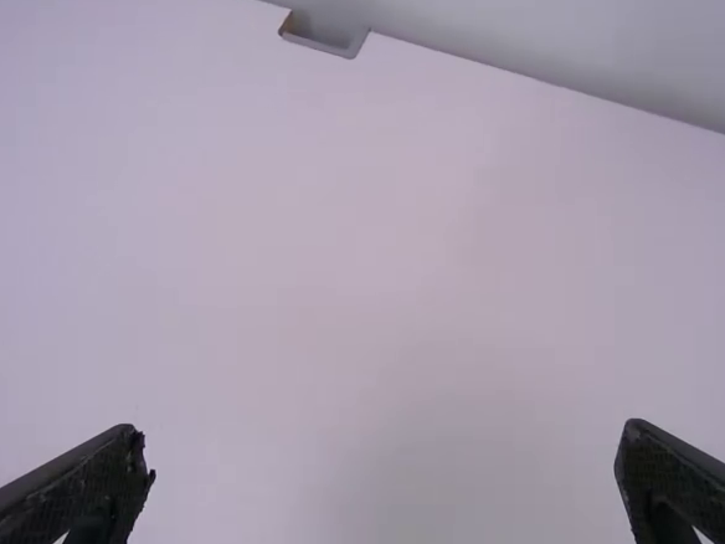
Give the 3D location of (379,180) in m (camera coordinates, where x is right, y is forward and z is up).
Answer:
(0.011, 0.317, 0.059)

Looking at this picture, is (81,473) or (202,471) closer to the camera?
(81,473)

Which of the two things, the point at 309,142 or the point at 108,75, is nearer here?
the point at 309,142

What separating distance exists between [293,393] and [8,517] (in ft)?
0.679

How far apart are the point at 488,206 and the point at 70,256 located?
10.33 inches

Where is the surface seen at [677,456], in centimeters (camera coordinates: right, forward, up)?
(5.0, 7.4, -2.9)

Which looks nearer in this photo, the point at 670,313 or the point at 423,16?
the point at 670,313

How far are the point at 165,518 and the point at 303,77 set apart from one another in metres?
0.291

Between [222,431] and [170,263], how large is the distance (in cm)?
10.7

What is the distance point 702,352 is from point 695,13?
0.667ft

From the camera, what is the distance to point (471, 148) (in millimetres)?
324

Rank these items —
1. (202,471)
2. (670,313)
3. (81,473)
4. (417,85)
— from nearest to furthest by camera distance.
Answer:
(81,473), (202,471), (670,313), (417,85)

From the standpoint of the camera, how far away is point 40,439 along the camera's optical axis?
264mm

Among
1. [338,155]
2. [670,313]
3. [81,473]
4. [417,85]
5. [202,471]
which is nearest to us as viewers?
[81,473]

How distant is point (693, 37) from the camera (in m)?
0.298

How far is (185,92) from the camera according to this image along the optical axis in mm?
350

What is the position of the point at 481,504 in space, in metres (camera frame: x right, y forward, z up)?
(0.060, 0.243, -0.118)

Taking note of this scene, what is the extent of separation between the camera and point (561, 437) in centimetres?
25.3

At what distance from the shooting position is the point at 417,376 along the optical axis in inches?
10.56

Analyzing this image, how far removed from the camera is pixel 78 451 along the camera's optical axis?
8.0cm

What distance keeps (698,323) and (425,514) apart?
19.0 centimetres

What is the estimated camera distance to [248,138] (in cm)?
33.3

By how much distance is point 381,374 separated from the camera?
0.270m
